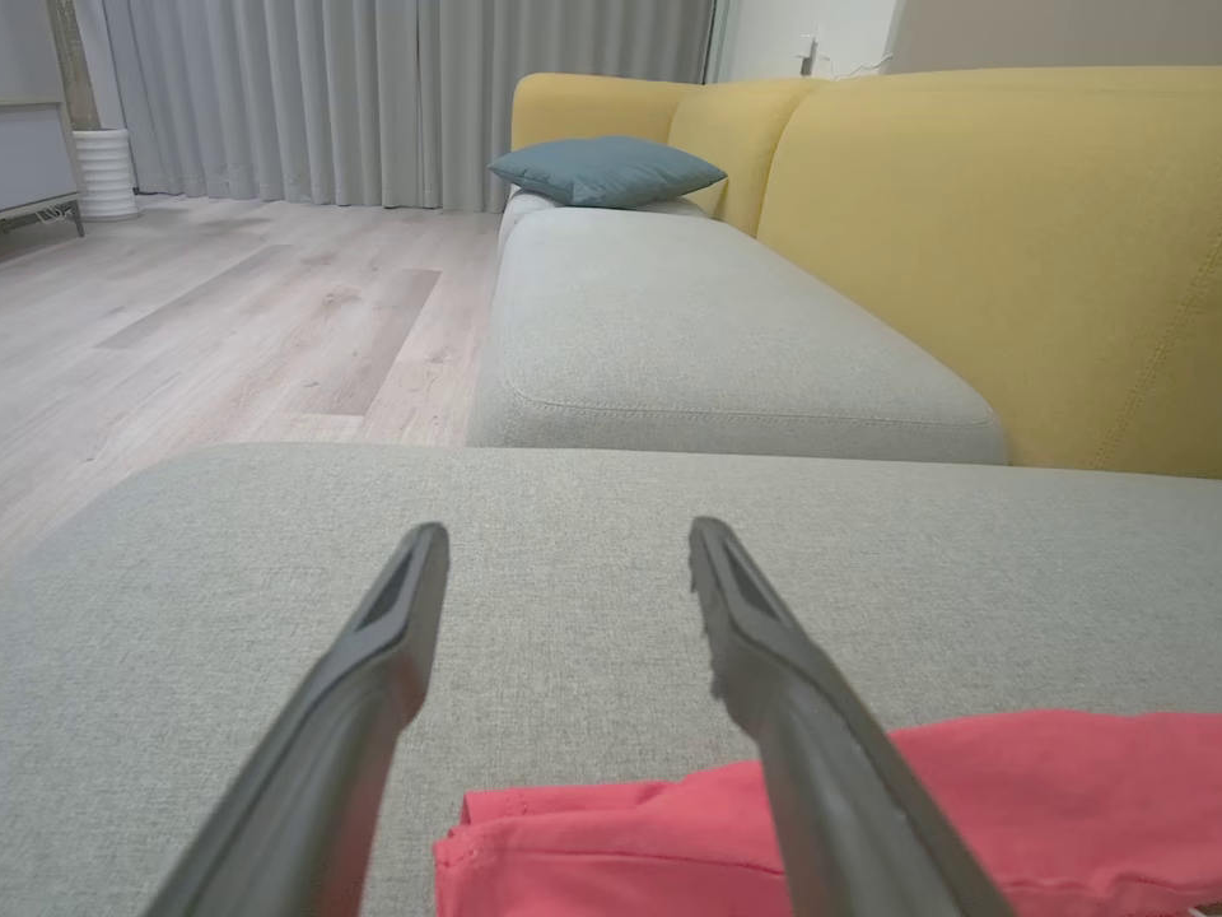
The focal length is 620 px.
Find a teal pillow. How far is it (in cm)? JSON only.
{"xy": [605, 173], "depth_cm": 154.0}
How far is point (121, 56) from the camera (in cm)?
307.7
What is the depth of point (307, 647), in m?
0.264
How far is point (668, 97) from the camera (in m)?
2.489
